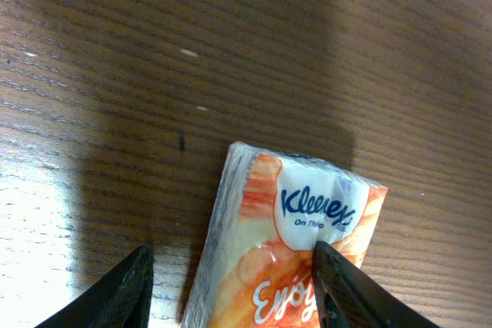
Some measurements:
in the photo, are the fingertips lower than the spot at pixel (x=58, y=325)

no

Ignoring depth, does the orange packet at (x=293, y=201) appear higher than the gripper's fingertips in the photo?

yes

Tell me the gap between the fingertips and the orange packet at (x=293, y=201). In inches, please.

1.3

